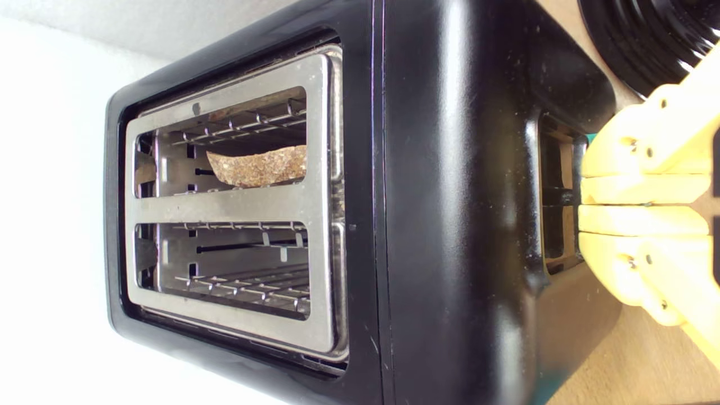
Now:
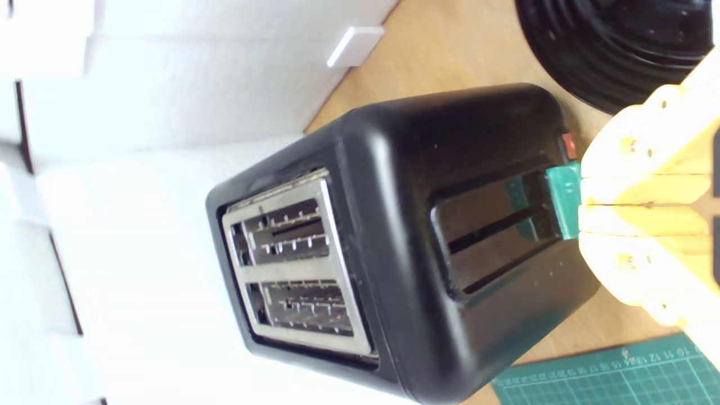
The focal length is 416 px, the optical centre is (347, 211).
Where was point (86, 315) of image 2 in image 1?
out of view
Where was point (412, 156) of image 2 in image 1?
[503, 24]
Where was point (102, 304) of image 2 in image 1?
out of view
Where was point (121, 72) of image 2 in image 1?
out of view
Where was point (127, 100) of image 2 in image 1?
out of view
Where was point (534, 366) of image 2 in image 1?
out of view
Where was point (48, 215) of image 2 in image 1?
out of view
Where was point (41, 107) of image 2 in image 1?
out of view
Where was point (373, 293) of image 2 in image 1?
[376, 248]
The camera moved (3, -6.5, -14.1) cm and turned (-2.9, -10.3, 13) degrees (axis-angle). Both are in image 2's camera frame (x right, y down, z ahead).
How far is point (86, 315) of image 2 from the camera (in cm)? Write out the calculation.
Same point in image 1: out of view, so can't triangulate
Depth by eye ≈ 53.0 cm
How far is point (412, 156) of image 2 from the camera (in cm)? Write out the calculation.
Same point in image 1: (503, 24)
Lens distortion: small
Corrected for the turn = (503, 24) rotated by (2.9, 10.3, -13) degrees = (545, -61)
Parallax in y = -61 - 156 = -217 px
Pixels from centre = -61 - 211 = -272 px
Depth = (focal length * move down - pixels from centre * move ahead) / parallax = (416 * (-6.5) - (-272) * (-14.1)) / (-217) = (-2704 - 3835.2) / (-217) = -6539.2 / (-217) = 30.1 cm
